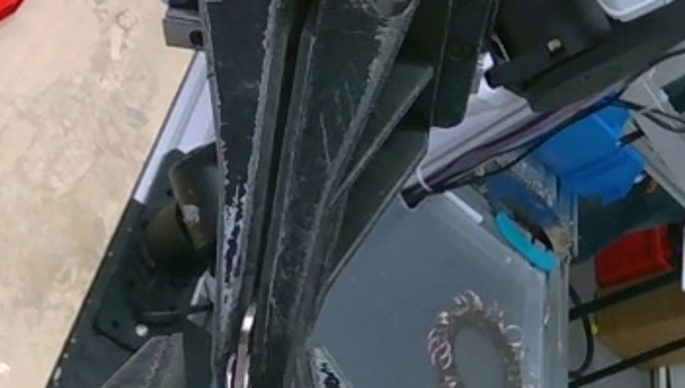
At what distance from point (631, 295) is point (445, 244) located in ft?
4.86

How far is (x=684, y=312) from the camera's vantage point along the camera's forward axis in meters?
2.28

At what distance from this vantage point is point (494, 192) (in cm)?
113.6

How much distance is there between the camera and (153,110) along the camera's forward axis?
2.568 feet

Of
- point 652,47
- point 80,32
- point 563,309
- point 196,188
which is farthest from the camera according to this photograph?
point 563,309

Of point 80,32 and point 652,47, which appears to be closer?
point 652,47

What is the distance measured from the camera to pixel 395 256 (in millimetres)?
927

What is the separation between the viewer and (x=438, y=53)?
182mm

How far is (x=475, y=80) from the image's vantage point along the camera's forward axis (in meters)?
0.20

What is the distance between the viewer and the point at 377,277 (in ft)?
2.92

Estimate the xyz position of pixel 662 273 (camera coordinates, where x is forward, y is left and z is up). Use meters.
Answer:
(2.256, -0.835, -0.211)

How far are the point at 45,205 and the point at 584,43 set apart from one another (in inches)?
16.59

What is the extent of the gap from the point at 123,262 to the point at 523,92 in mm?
345

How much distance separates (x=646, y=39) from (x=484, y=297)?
571 millimetres

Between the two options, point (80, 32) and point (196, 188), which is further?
point (80, 32)

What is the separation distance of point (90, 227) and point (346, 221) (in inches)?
21.13

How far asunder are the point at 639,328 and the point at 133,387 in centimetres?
243.5

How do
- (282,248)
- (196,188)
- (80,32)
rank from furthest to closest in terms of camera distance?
(80,32) → (196,188) → (282,248)

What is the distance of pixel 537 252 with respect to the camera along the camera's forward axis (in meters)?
1.14

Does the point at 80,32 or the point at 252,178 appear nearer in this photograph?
the point at 252,178

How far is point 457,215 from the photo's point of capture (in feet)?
3.44

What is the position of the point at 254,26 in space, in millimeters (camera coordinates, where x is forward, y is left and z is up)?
(148, 16, 29)

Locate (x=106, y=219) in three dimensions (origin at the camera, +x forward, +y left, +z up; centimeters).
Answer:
(69.2, 19.9, -2.1)
